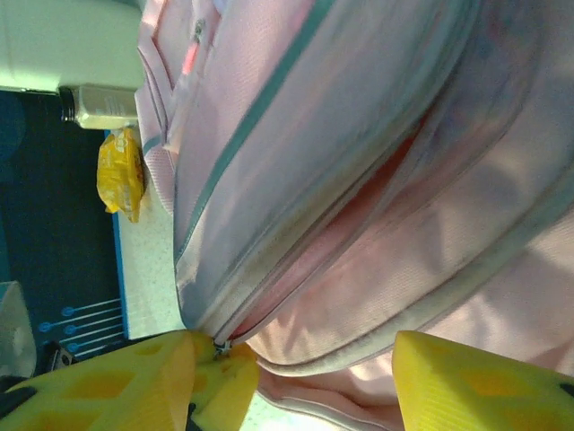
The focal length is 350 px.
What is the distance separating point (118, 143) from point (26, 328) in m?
0.400

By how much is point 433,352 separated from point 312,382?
0.425ft

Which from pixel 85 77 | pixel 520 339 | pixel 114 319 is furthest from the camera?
pixel 114 319

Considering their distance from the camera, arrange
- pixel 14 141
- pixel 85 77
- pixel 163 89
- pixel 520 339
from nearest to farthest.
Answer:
1. pixel 520 339
2. pixel 163 89
3. pixel 85 77
4. pixel 14 141

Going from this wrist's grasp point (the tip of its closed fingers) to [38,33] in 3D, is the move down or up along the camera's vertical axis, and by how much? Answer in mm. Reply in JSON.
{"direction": "up", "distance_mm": 249}

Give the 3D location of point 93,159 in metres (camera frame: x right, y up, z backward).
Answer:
(-0.382, 0.117, -0.684)

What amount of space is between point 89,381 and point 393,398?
0.132 m

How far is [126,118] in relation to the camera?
1.538 feet

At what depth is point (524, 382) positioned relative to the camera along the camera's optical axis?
0.211 feet

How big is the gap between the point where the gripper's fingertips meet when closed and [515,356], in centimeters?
7.9

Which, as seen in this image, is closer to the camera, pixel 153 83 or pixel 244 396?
pixel 244 396

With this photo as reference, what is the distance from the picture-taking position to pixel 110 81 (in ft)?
1.509

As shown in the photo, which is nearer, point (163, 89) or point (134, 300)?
point (163, 89)

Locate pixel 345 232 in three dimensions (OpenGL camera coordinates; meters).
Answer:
(0.021, -0.005, -0.131)

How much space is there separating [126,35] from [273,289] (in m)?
0.469

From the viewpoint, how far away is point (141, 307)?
613 mm

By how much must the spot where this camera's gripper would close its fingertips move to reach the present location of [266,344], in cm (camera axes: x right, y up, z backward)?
(-1.3, -3.2, -9.4)

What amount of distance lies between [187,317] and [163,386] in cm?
10.6

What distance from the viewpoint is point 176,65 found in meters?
0.299

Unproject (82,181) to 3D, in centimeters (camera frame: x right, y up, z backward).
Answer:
(-39.7, 7.2, -67.4)

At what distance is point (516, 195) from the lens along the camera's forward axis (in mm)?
110

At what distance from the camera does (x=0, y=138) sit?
0.587 m

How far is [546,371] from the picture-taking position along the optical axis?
0.222 feet

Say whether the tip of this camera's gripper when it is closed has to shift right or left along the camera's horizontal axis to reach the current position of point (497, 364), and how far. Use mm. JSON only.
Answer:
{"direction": "right", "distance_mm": 41}

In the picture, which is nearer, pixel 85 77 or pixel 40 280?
pixel 85 77

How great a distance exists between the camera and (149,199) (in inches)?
20.76

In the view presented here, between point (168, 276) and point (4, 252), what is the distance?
33.6 centimetres
